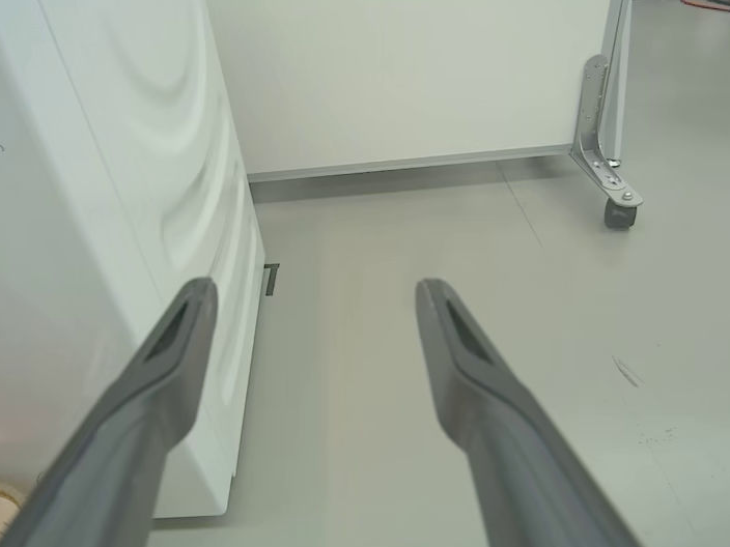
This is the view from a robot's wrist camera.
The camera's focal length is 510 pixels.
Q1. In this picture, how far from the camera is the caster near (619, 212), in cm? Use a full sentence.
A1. From the lens, the caster near (619, 212) is about 85.3 cm away.

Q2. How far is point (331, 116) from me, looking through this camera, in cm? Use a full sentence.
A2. Point (331, 116) is at a depth of 88.1 cm.

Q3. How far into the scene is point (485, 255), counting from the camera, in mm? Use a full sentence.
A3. The camera is separated from point (485, 255) by 855 mm.

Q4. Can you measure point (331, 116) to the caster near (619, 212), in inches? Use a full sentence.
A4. The caster near (619, 212) lies at a distance from point (331, 116) of about 19.2 in.

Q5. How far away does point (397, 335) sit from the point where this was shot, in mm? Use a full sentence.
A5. Relative to the camera, point (397, 335) sits at a depth of 719 mm.

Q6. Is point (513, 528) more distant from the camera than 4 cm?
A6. yep

